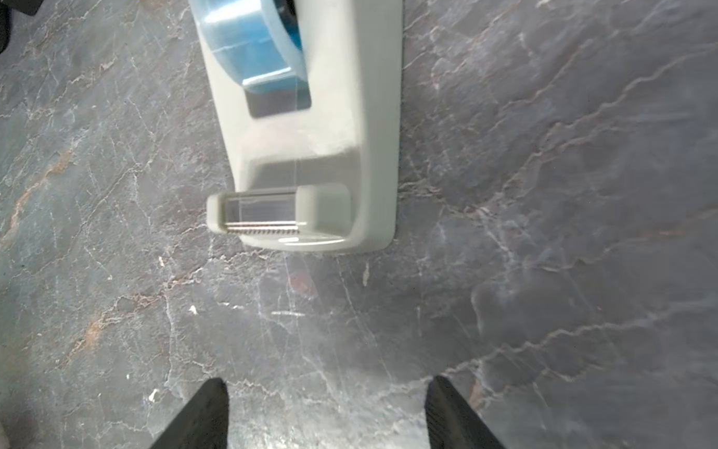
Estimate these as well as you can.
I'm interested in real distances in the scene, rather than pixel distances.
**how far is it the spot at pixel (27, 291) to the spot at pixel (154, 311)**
0.130m

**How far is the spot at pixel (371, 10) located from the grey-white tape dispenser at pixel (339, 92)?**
0.027m

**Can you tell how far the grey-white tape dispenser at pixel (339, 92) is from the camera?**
0.098m

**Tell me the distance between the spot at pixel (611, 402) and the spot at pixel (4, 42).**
0.405m

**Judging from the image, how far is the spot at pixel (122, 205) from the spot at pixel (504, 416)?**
0.205m

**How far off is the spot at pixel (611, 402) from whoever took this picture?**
0.104m

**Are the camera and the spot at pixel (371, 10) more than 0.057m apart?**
yes

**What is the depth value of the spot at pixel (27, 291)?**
0.221m

